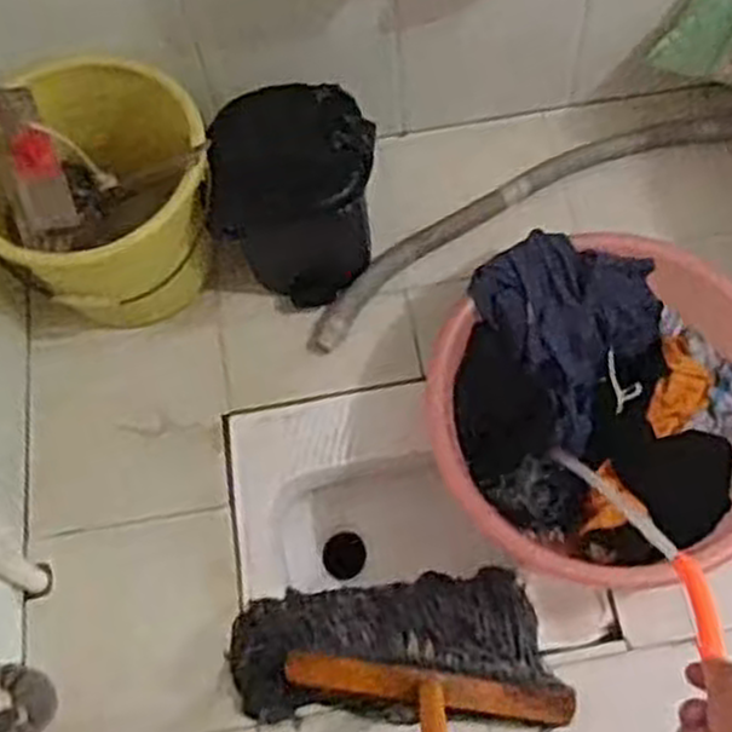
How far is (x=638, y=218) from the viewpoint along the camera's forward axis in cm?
165.7

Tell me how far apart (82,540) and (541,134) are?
39.46 inches

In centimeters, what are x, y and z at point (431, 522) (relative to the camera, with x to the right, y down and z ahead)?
(11.3, 25.1, 159.5)

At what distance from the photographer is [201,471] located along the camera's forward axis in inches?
59.15

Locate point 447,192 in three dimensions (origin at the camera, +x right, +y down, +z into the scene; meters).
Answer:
(0.148, -0.312, 1.681)

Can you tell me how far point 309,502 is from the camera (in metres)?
1.591

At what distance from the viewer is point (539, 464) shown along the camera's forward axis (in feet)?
4.580

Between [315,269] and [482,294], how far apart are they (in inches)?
11.83

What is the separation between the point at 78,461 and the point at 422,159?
0.750 meters

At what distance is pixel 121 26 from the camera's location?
1.436 m

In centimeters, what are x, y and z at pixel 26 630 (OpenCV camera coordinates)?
(-46.9, 36.4, 141.6)

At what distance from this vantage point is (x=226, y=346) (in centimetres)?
157.4

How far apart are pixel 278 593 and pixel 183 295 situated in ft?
1.580

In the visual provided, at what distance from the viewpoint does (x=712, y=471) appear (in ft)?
4.510

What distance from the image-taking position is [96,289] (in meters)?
1.454

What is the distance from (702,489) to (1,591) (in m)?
0.974

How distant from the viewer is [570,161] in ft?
5.376

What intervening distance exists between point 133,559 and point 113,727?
0.223m
